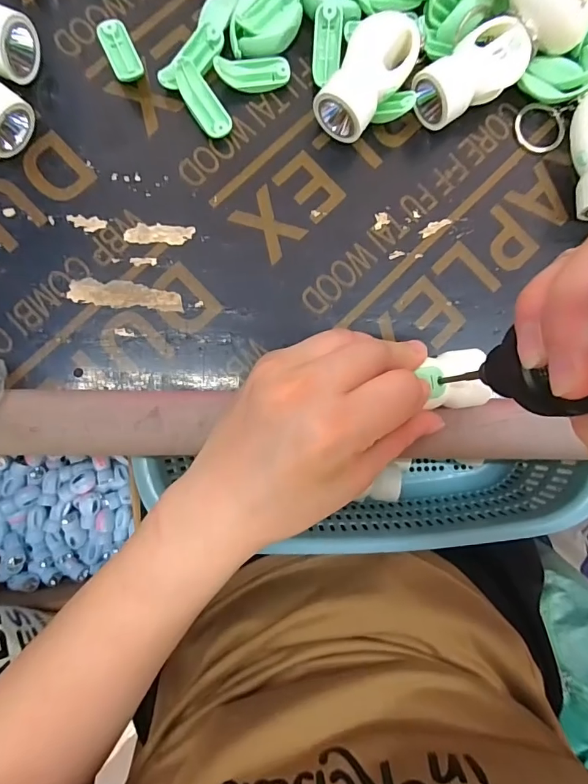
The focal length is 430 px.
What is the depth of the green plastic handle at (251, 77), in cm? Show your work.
Edges: (214, 70), (290, 70)
Physical span ≈ 4.2 cm
Span in the image = 290 - 214 = 76 px
Depth = focal length · physical span / span in the image = 430 · 4.2 / 76 = 23.8 cm
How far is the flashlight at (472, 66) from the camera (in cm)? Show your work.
Edges: (415, 115), (528, 31)
Physical span ≈ 7.7 cm
Span in the image = √((528 - 415)² + (115 - 31)²) = 141 px
Depth = focal length · physical span / span in the image = 430 · 7.7 / 141 = 23.5 cm
